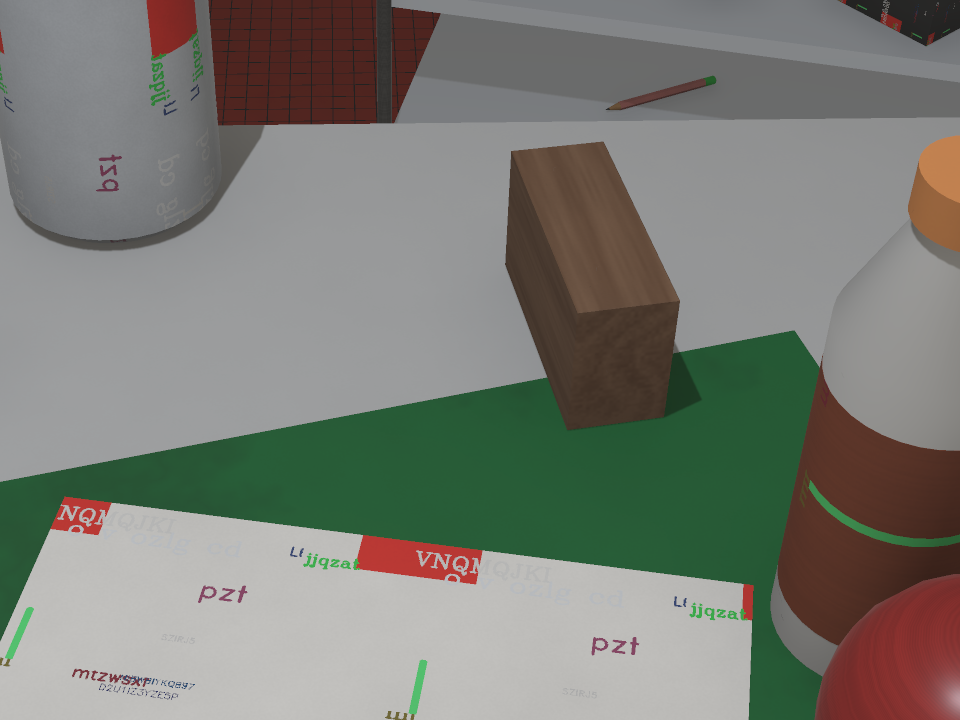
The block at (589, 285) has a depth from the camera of 545 millimetres.
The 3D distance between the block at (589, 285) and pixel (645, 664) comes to 119 millimetres.
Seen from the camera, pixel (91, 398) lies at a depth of 574 millimetres.
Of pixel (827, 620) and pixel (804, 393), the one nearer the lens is pixel (827, 620).
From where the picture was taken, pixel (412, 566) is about 523 millimetres away.
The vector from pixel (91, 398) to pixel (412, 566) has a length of 128 millimetres.
